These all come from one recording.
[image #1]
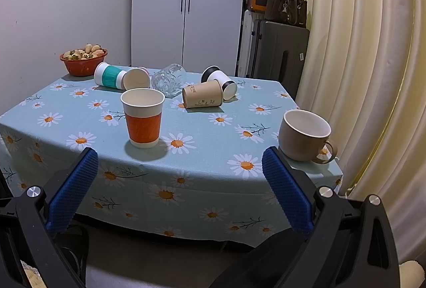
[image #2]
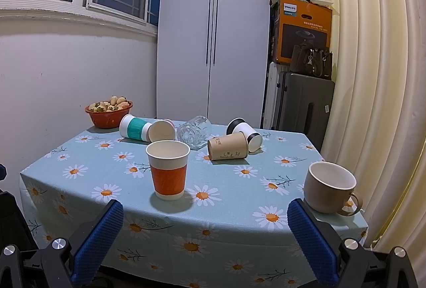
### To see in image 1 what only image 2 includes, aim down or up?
Up

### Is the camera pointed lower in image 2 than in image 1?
No

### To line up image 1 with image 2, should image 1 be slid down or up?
Down

